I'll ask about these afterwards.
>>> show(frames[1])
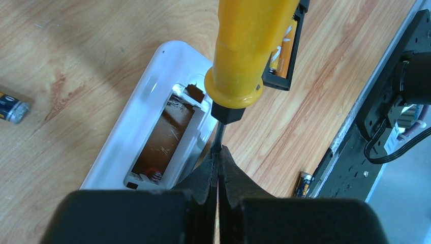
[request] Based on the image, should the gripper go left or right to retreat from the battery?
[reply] right
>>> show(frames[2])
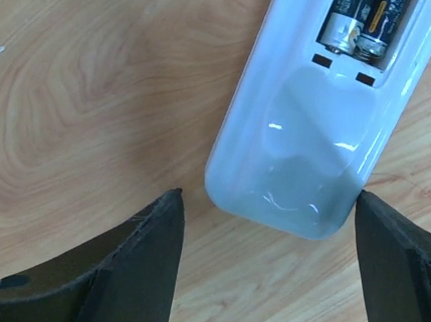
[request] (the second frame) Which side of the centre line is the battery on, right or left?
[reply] right
